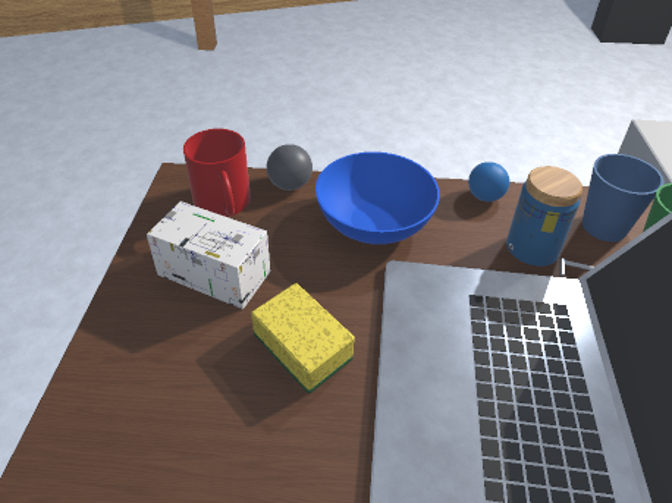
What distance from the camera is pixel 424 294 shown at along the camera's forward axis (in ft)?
2.19

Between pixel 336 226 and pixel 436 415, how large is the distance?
0.25 meters

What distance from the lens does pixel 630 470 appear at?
53.3 centimetres

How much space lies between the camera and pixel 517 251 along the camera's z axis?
709 mm

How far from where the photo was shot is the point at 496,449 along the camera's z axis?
542 millimetres

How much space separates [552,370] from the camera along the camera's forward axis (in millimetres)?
599

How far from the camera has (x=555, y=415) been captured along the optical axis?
0.57 meters

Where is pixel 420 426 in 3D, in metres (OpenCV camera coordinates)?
(0.081, 0.163, 0.557)

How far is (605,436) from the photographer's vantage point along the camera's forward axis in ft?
1.82

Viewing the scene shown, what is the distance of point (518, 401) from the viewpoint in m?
0.57

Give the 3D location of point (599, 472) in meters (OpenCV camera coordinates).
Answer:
(0.236, 0.195, 0.531)

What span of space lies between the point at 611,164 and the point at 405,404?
1.410 feet

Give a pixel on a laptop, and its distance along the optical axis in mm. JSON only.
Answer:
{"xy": [644, 434], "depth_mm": 534}

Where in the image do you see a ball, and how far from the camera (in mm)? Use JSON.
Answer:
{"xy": [289, 167], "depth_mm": 760}

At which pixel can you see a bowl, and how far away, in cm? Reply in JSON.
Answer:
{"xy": [377, 197], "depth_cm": 79.2}
